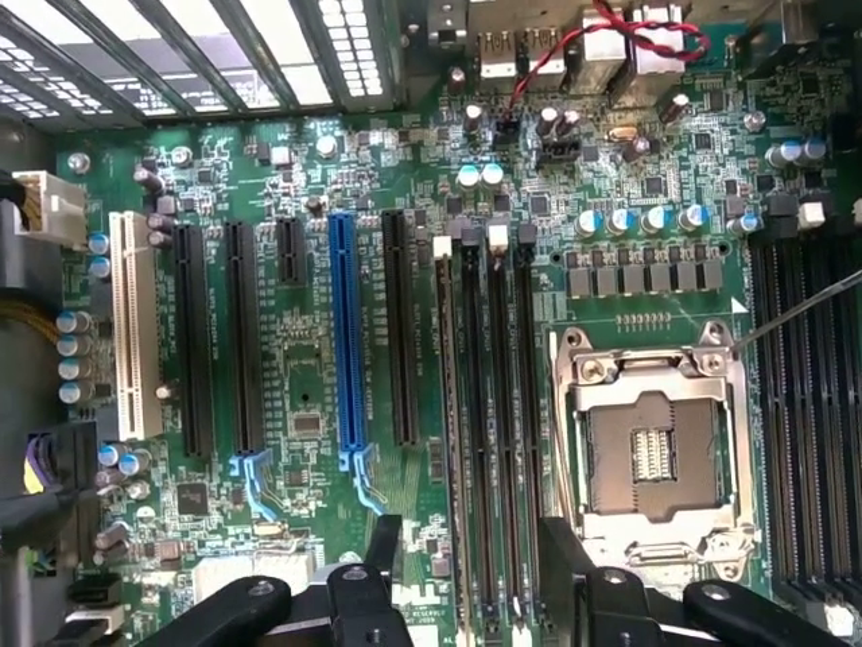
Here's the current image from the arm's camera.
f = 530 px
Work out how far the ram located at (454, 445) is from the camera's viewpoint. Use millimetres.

206 millimetres.

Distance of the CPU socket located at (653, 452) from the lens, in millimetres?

About 206 millimetres.

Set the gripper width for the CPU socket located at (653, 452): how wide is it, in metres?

Just about 0.077 metres.

